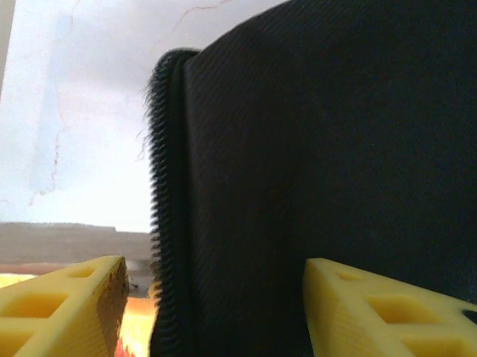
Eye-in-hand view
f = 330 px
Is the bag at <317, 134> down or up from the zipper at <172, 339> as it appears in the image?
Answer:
up
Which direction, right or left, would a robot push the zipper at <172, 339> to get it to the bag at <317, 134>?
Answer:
right
